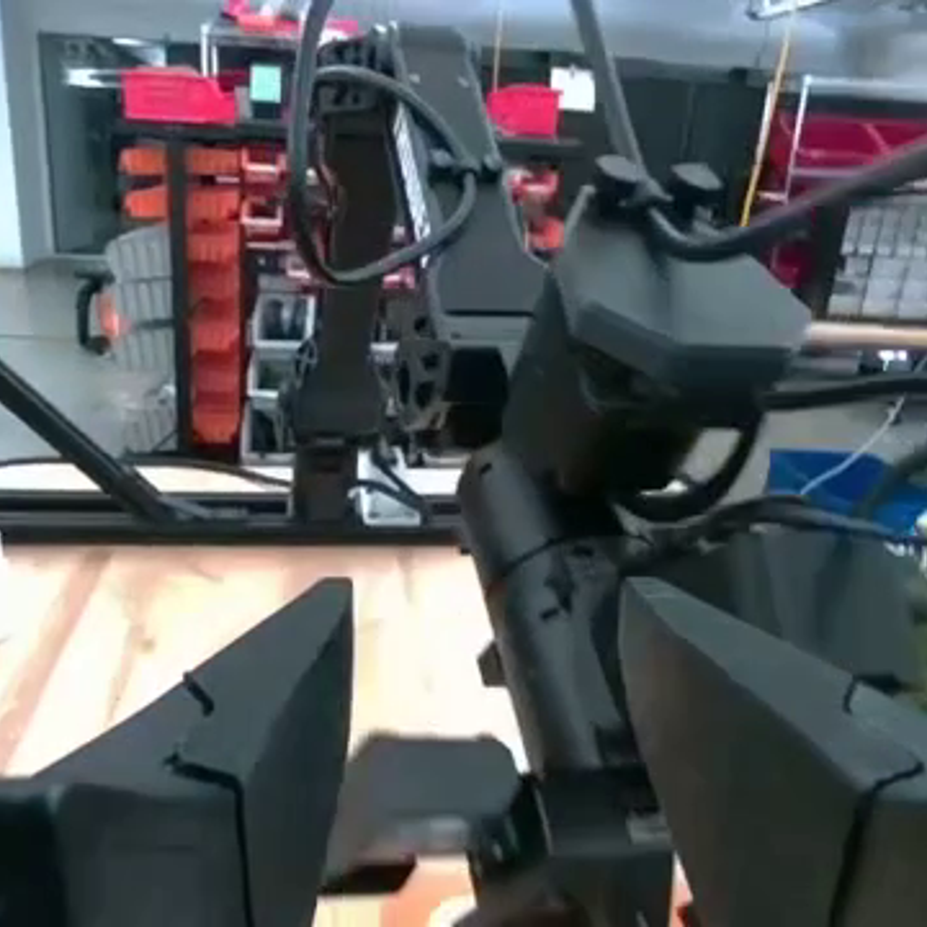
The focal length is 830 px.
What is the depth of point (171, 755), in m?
0.06
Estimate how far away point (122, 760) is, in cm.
6.0
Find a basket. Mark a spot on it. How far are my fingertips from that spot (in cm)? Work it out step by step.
Where the fingertips would meet: at (483, 610), depth: about 10.9 cm
Basket: at (173, 93), depth: about 233.7 cm
Forward = object depth - fingertip depth = 233.7 - 10.9 = 222.8 cm
Right of the fingertips: about -65.7 cm
Down from the fingertips: about -107.9 cm
Straight-line distance = sqrt(forward^2 + right^2 + down^2) = sqrt(222.8^2 + (-65.7)^2 + (-107.9)^2) = 256.1 cm
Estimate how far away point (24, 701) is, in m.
0.49
